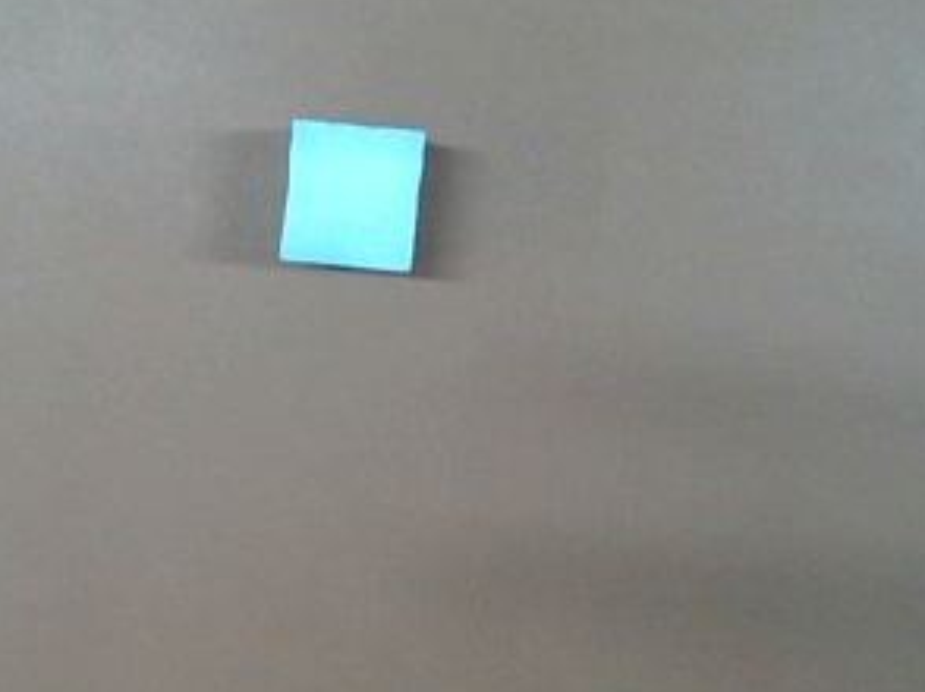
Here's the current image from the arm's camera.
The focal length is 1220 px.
Judging by the image, how wide do you think the sky-blue cube is?
2.2 inches
Tell me the distance between the camera and the sky-blue cube.
21.1 inches
